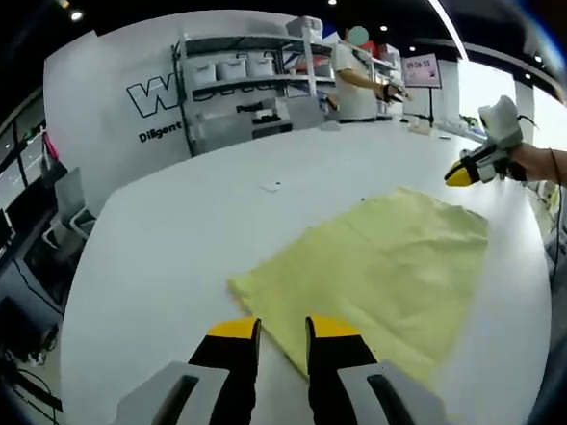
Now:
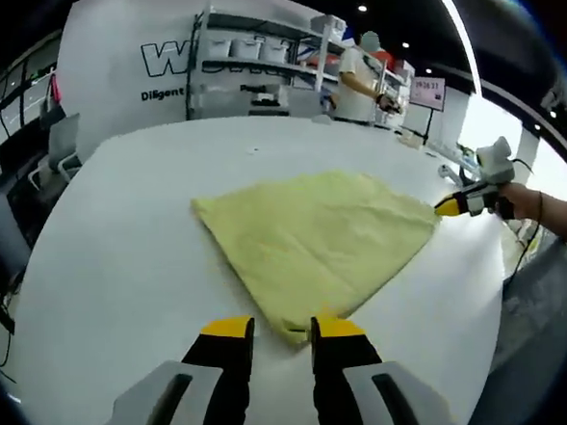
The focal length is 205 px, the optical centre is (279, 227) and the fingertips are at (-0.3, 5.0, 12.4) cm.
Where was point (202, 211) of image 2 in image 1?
[244, 296]
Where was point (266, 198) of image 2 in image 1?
[310, 256]
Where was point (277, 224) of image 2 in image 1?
[333, 290]
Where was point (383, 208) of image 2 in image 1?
[440, 236]
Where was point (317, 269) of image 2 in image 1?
[391, 344]
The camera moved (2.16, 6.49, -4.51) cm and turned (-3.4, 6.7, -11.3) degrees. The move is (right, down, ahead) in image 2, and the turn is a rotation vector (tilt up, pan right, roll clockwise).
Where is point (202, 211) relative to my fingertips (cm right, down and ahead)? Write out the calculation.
Same point in image 1: (244, 296)
Lens distortion: small
Corrected for the turn = (244, 296) rotated by (3.4, -6.7, 11.3) degrees = (208, 274)
Disparity in y = 274 - 211 = 63 px
Pixels from centre = 274 - 227 = 47 px
Depth = (focal length * move down - pixels from centre * move ahead) / disparity = (205 * 6.49 - 47 * (-4.51)) / 63 = (1330.45 - (-211.97)) / 63 = 1542.42 / 63 = 24.5 cm
Right of the camera ~ -9.6 cm
Down from the camera ~ -2.1 cm
From the fingertips = (right, down, depth) - fingertips = (-9.6, -2.1, 24.5) - (-0.3, 5.0, 12.4) = (-9.3, -7.1, 12.1) cm
Between the fingers? no
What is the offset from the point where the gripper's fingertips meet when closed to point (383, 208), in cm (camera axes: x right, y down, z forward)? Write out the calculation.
Same point in image 1: (440, 236)
Lens distortion: too large to triangulate
Depth by eye ~ 29.1 cm
Right of the camera ~ 16.4 cm
Down from the camera ~ -3.0 cm
From the fingertips = (right, down, depth) - fingertips = (16.4, -3.0, 29.1) - (-0.3, 5.0, 12.4) = (16.7, -8.0, 16.7) cm
Between the fingers? no
